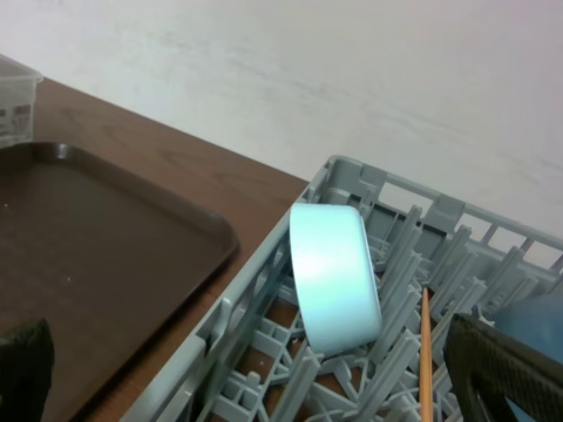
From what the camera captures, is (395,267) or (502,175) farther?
(502,175)

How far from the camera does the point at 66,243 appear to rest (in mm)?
342

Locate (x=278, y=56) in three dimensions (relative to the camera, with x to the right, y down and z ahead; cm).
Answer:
(-0.5, -23.2, 57.1)

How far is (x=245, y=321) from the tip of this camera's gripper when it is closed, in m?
0.172

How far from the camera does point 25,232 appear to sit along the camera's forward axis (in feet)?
1.105

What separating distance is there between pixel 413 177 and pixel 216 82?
1.127 ft

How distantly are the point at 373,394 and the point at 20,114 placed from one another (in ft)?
1.533

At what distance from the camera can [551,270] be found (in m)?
0.464

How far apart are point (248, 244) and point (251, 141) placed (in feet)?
0.837

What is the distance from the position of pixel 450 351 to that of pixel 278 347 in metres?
0.228

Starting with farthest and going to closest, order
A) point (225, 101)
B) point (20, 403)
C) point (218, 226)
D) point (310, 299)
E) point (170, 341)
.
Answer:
point (225, 101)
point (218, 226)
point (170, 341)
point (310, 299)
point (20, 403)

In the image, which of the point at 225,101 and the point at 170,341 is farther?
the point at 225,101

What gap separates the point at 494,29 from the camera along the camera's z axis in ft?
1.605

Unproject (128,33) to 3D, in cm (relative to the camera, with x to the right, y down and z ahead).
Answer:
(-26.0, -30.3, 62.4)

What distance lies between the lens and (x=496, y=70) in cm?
50.4

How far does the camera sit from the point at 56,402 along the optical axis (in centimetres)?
22.3

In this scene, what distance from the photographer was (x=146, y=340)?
276 millimetres

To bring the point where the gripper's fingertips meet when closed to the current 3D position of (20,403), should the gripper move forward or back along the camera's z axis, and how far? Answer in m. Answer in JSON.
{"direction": "back", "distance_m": 0.018}

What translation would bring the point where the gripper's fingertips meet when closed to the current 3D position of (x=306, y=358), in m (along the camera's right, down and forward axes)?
(0.022, 0.051, 0.128)

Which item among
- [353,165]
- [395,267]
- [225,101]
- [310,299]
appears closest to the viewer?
[310,299]

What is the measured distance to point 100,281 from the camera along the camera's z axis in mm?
316

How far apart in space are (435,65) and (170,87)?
0.413m

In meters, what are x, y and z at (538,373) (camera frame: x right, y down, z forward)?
(0.043, 0.027, 0.067)

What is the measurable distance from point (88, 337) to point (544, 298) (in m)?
0.360

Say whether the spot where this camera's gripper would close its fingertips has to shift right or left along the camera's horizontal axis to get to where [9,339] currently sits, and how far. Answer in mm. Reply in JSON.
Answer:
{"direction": "left", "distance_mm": 48}

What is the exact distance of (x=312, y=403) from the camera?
0.264m
